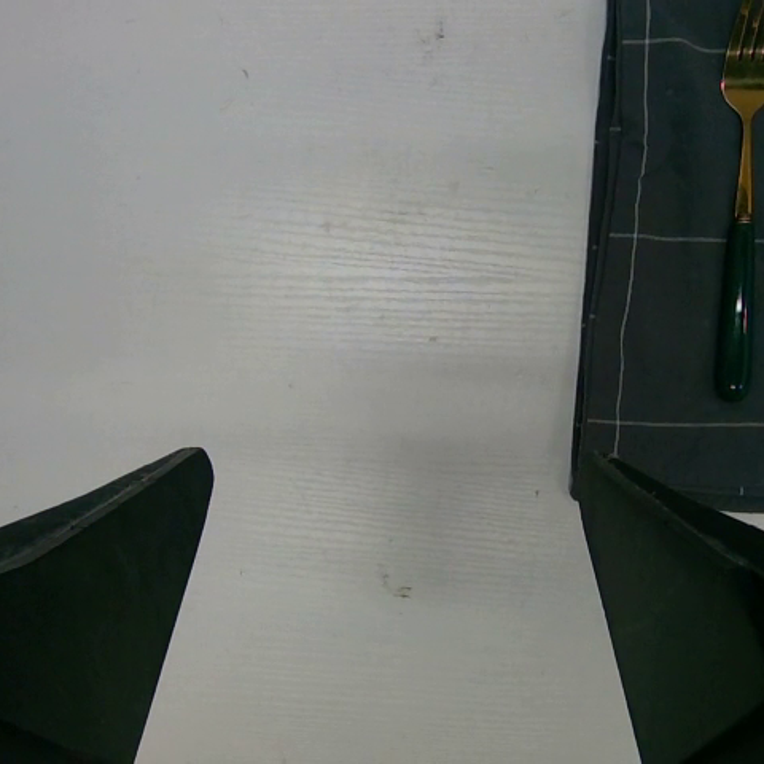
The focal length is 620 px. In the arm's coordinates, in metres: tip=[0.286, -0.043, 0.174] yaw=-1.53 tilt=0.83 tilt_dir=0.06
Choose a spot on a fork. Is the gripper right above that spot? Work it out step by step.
Fork: at (761, 24)
Where the gripper would land: (411, 410)
Error right in the image ≈ 0.158 m
Error up in the image ≈ 0.180 m
Image right, in the arm's axes = (cos(yaw), sin(yaw)) = (cos(-1.53), sin(-1.53)) = (0.041, -0.999)
Image up, in the arm's axes = (-sin(yaw), cos(yaw)) = (0.999, 0.041)
Move = error right × image right + error up × image up = 0.158 × (0.041, -0.999) + 0.180 × (0.999, 0.041) = (0.186, -0.150) m
New position = tip + move = (0.286, -0.043) + (0.186, -0.150) = (0.472, -0.193) m
Distance to move = √(0.186² + (-0.150)²) = 0.239 m
Lined up (within 0.02 m)? 0.239 ≥ 0.02, so no
